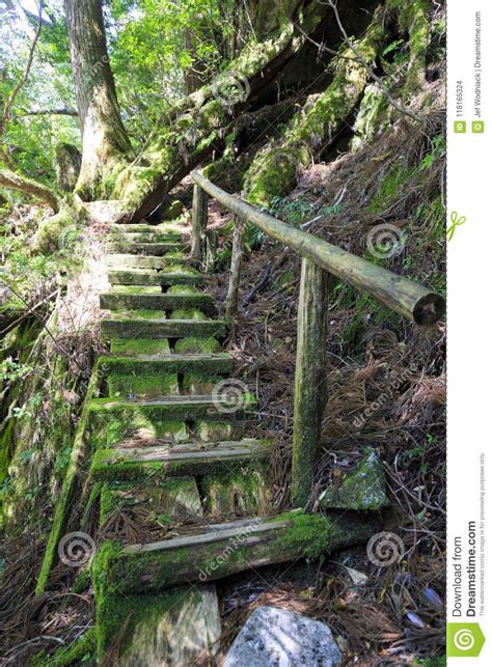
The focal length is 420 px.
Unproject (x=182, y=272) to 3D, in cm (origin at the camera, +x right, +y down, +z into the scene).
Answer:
(-63, -60, 409)

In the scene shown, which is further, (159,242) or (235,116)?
(235,116)

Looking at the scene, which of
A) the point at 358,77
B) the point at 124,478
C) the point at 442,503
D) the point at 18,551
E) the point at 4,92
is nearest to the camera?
the point at 442,503

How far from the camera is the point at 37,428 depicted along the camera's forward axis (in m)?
3.11

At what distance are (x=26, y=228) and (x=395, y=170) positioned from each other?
4.80 metres

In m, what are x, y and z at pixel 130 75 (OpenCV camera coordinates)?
(-2.89, -6.45, 10.40)

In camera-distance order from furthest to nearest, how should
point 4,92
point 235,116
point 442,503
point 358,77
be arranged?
point 4,92 → point 235,116 → point 358,77 → point 442,503

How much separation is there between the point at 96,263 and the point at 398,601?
152 inches

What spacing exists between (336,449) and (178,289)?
2.39 m

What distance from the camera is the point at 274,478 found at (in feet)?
6.63

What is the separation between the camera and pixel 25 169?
10414 millimetres

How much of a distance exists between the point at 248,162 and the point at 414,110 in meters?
3.42

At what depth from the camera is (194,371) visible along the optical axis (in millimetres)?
2803

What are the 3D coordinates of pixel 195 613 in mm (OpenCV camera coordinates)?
(-177, 986, 1466)

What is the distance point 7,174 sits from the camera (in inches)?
189

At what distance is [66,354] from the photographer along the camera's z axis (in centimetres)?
313

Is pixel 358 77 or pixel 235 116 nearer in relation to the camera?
pixel 358 77

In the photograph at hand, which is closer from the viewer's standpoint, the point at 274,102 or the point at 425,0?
the point at 425,0

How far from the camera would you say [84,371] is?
3.07 m

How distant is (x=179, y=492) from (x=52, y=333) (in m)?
2.12

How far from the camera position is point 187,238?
16.8 ft

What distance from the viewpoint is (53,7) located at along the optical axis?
1075cm

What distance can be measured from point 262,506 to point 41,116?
1323 centimetres
